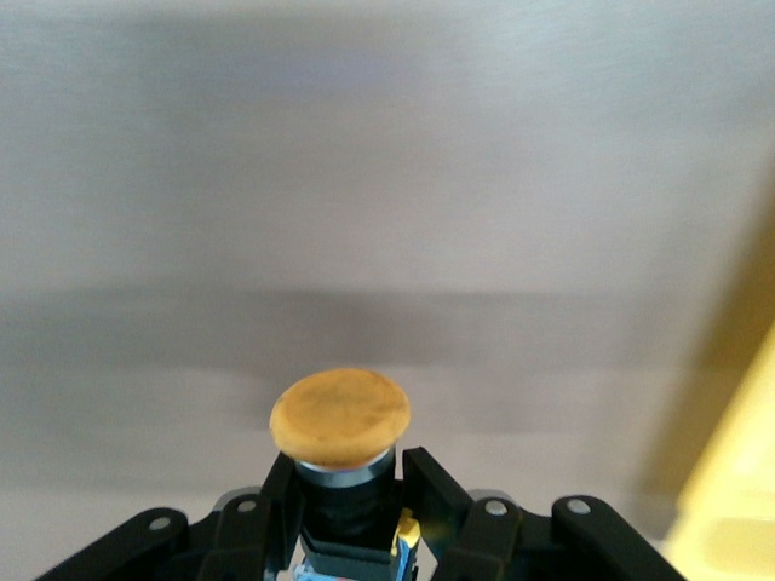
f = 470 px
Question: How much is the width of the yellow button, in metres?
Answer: 0.036

